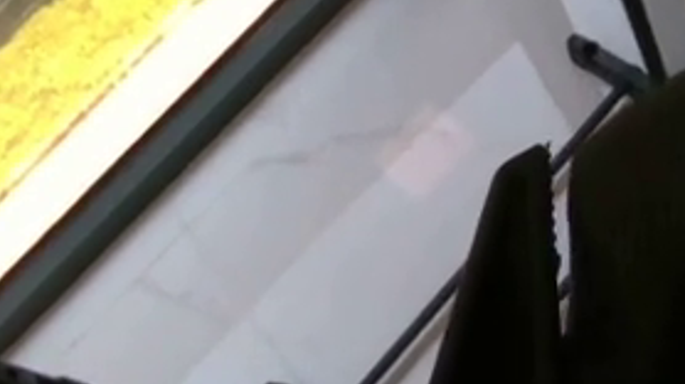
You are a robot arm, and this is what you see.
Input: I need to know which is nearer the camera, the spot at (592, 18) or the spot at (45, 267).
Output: the spot at (592, 18)
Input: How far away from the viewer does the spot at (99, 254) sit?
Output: 111.3 cm
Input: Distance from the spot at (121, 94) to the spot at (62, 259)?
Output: 164.7 cm
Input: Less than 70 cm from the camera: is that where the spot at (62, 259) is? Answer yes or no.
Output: no
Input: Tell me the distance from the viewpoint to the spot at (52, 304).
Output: 110.3 cm
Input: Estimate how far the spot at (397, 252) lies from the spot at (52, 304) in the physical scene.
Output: 46.8 cm
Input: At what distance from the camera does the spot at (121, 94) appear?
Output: 266.4 cm
